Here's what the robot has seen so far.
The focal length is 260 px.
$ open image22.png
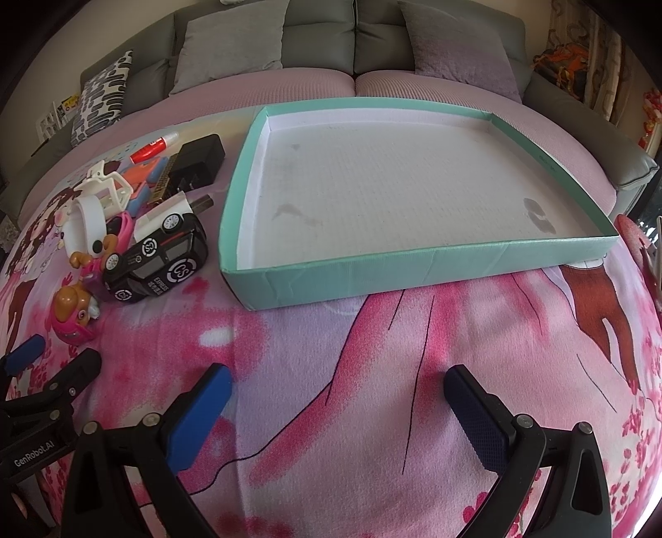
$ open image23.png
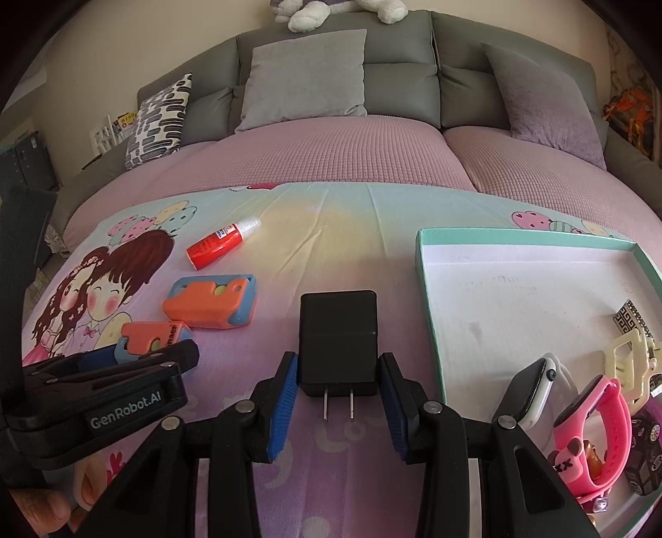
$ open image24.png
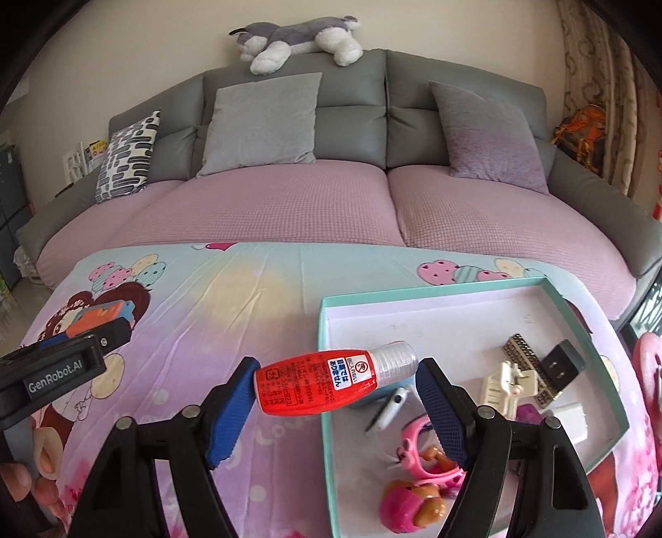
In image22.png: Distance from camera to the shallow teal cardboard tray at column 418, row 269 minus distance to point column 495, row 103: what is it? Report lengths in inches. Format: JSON {"answer_in": -11.6}
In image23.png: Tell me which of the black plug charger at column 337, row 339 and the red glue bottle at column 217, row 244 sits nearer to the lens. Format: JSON {"answer": "black plug charger"}
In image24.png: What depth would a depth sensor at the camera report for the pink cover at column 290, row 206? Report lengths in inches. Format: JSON {"answer_in": 18.8}
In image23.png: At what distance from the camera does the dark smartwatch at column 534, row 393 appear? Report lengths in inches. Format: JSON {"answer_in": 3.0}
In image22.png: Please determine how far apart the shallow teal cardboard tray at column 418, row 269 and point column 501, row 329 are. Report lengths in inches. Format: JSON {"answer_in": 2.3}
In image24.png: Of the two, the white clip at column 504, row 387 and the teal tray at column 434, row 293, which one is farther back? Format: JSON {"answer": "teal tray"}
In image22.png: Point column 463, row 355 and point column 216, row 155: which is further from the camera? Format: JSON {"answer": "point column 216, row 155"}
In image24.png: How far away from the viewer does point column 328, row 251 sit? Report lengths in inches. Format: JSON {"answer_in": 13.7}
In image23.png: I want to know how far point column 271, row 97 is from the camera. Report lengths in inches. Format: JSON {"answer_in": 22.4}
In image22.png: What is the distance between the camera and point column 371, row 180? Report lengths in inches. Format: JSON {"answer_in": 6.7}
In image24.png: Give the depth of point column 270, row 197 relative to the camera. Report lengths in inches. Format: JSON {"answer_in": 20.2}
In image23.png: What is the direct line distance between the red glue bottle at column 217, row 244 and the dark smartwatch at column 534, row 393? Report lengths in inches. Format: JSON {"answer_in": 9.6}
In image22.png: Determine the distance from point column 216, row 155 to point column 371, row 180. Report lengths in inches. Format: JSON {"answer_in": 5.6}
